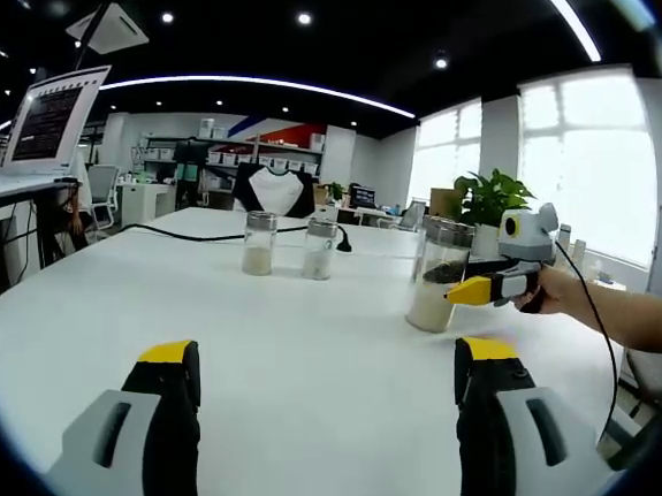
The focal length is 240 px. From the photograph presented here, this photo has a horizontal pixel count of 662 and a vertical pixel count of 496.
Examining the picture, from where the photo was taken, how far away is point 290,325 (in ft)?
0.738

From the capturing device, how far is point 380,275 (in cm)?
43.6

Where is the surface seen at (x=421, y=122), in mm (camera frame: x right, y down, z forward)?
(1723, -2343, 3881)

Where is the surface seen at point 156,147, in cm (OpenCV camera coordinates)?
(-396.1, -221.1, 405.3)

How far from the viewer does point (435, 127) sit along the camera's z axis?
3.507 m

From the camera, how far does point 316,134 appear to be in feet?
16.156

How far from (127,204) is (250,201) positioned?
8.037 ft

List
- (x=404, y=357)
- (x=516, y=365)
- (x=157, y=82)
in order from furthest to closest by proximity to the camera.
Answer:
1. (x=157, y=82)
2. (x=404, y=357)
3. (x=516, y=365)

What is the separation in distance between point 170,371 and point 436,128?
14.479ft

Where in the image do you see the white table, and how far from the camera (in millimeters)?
(299, 343), 197 millimeters

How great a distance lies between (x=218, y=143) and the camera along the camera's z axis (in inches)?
178.77

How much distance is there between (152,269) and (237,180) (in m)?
0.988

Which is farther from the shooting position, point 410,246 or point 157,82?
point 157,82

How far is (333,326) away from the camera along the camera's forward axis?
0.237m

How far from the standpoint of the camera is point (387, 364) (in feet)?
0.600

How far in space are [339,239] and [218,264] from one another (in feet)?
1.444

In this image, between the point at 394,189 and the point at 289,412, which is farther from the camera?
the point at 394,189

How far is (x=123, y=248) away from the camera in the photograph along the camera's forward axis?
0.311 meters

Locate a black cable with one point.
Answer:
(200,239)
